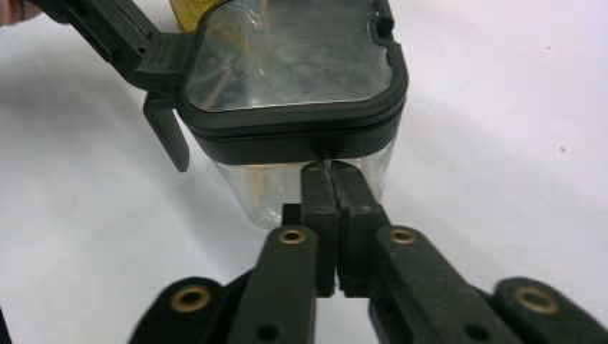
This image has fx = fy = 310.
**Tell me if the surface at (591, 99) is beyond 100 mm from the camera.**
Yep

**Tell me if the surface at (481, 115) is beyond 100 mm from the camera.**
Yep

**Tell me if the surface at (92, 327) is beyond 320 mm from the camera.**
Nope

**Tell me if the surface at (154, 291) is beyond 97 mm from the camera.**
Yep

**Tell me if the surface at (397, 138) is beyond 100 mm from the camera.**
Yep

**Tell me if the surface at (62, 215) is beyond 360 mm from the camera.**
Nope

